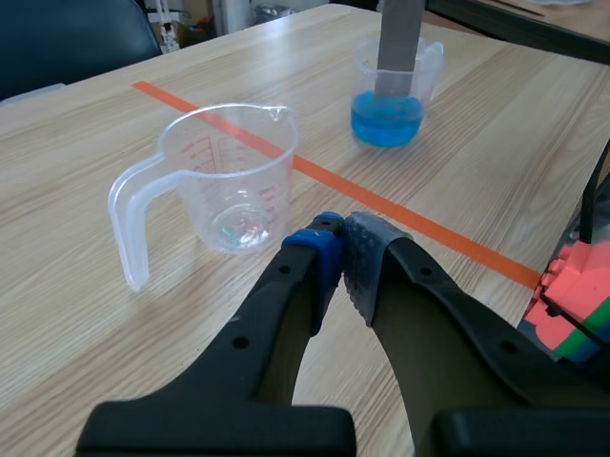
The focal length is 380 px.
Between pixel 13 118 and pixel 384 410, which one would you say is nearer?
pixel 384 410

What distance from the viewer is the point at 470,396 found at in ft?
0.218

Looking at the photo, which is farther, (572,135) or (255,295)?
(572,135)

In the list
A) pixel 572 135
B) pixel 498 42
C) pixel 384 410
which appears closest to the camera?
pixel 384 410

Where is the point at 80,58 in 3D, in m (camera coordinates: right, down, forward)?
(-0.376, -0.293, 0.613)

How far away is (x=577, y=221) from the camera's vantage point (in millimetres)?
327

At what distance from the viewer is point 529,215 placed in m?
0.330

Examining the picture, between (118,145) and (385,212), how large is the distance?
0.954 feet

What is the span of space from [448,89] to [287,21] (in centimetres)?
39.1

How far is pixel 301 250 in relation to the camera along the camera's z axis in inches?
3.85

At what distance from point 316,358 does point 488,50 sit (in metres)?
0.642

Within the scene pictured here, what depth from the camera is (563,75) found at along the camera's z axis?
1.854 ft

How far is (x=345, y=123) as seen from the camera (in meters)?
0.444

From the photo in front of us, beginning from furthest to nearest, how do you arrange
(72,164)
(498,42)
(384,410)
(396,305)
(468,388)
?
(498,42)
(72,164)
(384,410)
(396,305)
(468,388)

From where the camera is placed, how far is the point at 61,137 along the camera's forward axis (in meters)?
0.410

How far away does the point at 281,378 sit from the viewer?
0.240 feet

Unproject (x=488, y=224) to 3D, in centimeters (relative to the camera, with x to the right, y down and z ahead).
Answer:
(15.5, -1.0, 32.1)

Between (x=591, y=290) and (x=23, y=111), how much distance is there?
596 mm

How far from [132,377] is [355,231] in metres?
0.179

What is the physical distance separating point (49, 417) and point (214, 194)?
153 mm

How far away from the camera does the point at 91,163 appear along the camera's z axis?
376 mm

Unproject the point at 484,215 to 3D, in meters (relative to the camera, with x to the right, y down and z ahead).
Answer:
(0.155, -0.017, 0.328)

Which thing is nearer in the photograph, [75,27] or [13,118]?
[13,118]
